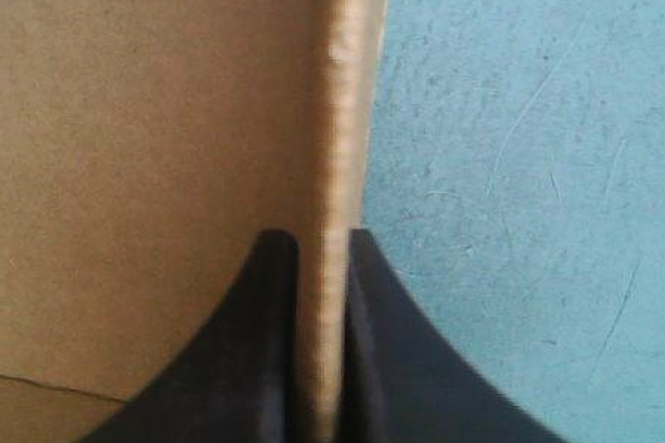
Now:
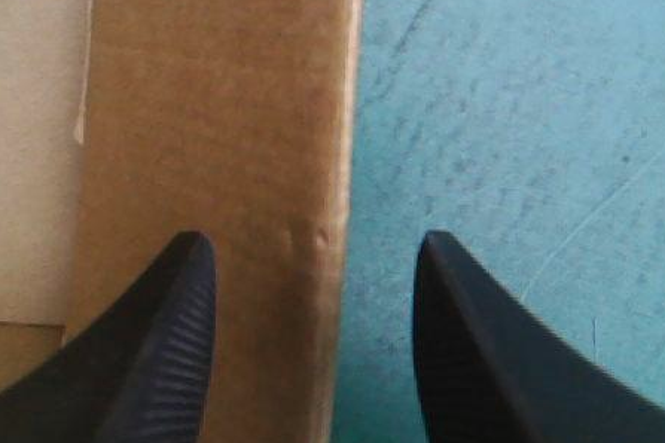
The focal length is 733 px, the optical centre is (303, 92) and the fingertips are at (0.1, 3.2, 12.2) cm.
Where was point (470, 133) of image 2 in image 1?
[434, 58]
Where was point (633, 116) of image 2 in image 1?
[543, 29]
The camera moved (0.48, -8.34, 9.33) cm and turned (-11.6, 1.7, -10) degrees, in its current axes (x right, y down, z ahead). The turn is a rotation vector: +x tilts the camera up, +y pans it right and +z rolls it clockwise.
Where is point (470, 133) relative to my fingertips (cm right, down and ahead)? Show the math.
Same point in image 1: (434, 58)
Lens distortion: small
Without the rotation = (434, 58) rotated by (11.6, -1.7, 10) degrees = (432, -71)
Parallax in y = -71 - 133 = -204 px
Pixels from centre = -71 - 92 = -163 px
Depth = (focal length × move down - pixels from centre × move ahead) / parallax = (733 × (-8.34) - (-163) × 9.33) / (-204) = (-6113.22 - (-1520.79)) / (-204) = -4592.43 / (-204) = 22.5 cm
Right of the camera = (x - centre x) × depth / focal length = (470 - 303) × 22.5 / 733 = 5.1 cm
Down from the camera = (y - centre y) × depth / focal length = (133 - 92) × 22.5 / 733 = 1.3 cm
From the fingertips = (right, down, depth) - fingertips = (5.1, 1.3, 22.5) - (0.1, 3.2, 12.2) = (5.0, -1.9, 10.3) cm
Between the fingers? no
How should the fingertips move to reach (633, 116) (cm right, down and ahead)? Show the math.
Same point in image 1: (543, 29)
Lens distortion: small
Without the rotation = (543, 29) rotated by (11.6, -1.7, 10) degrees = (547, -80)
Parallax in y = -80 - 116 = -196 px
Pixels from centre = -80 - 92 = -172 px
Depth = (focal length × move down - pixels from centre × move ahead) / parallax = (733 × (-8.34) - (-172) × 9.33) / (-196) = (-6113.22 - (-1604.76)) / (-196) = -4508.46 / (-196) = 23.0 cm
Right of the camera ≈ 10.2 cm
Down from the camera ≈ 0.8 cm
From the fingertips = (right, down, depth) - fingertips = (10.2, 0.8, 23.0) - (0.1, 3.2, 12.2) = (10.1, -2.4, 10.8) cm
Between the fingers? no
